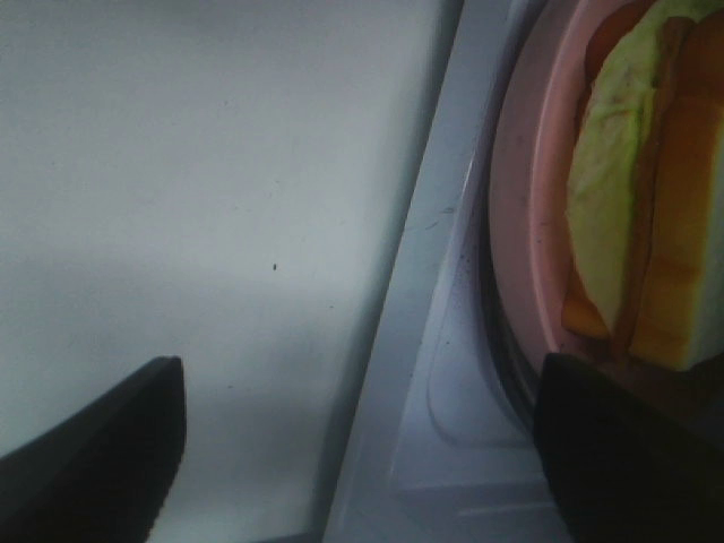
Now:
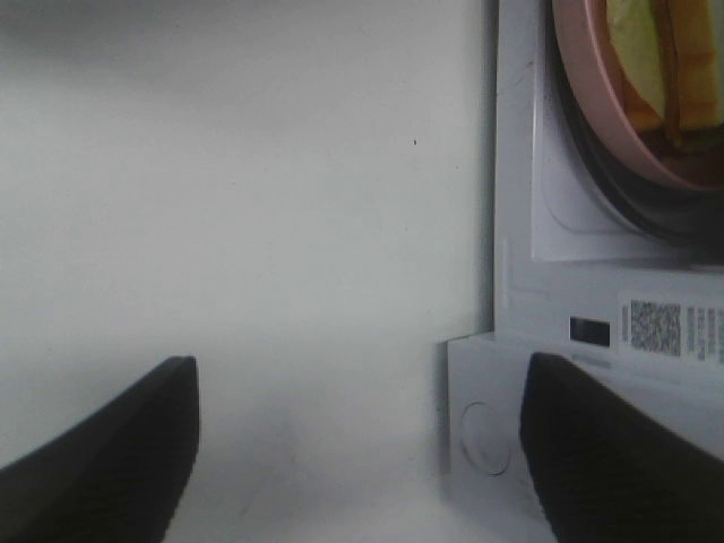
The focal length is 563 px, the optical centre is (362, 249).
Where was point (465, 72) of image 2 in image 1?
[375, 183]
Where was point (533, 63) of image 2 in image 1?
[453, 214]
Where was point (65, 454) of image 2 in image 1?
on the gripper
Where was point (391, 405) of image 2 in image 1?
out of view
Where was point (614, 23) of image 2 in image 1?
[577, 191]
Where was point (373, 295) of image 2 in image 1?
hidden
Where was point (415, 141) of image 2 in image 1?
[275, 264]
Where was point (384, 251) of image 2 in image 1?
hidden
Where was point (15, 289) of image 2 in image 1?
out of view
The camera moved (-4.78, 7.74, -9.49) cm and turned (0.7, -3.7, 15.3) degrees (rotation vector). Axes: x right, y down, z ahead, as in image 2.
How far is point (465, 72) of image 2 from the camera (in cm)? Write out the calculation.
Same point in image 1: (375, 183)
Lens distortion: small
Corrected for the turn = (375, 183) rotated by (-0.7, 3.7, -15.3) degrees = (394, 184)
Disparity in y = 184 - 72 = 112 px
Pixels from centre = 184 - 249 = -65 px
Depth = (focal length * move down - pixels from centre * move ahead) / disparity = (563 * 7.74 - (-65) * (-9.49)) / 112 = (4357.62 - 616.85) / 112 = 3740.77 / 112 = 33.4 cm
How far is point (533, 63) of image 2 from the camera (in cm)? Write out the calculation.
Same point in image 1: (453, 214)
Lens distortion: small
Corrected for the turn = (453, 214) rotated by (-0.7, 3.7, -15.3) degrees = (478, 193)
Disparity in y = 193 - 63 = 130 px
Pixels from centre = 193 - 249 = -56 px
Depth = (focal length * move down - pixels from centre * move ahead) / disparity = (563 * 7.74 - (-56) * (-9.49)) / 130 = (4357.62 - 531.44) / 130 = 3826.18 / 130 = 29.4 cm
